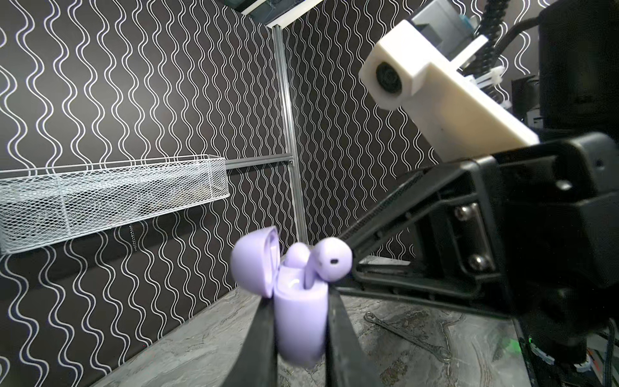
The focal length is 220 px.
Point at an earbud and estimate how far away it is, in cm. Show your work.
Location: (329, 261)
Edges: (305, 267), (351, 253)
Apparent size = sqrt((351 - 305)^2 + (267 - 253)^2) = 48 px
Actual size: about 1.9 cm
Depth = focal length * actual size / apparent size = 220 * 1.9 / 48 = 8.7 cm
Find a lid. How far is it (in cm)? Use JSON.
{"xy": [256, 257], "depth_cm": 8.0}
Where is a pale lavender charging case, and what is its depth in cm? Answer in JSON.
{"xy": [274, 280], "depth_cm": 8.4}
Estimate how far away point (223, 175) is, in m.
0.604
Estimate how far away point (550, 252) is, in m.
0.088
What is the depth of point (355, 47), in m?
0.792
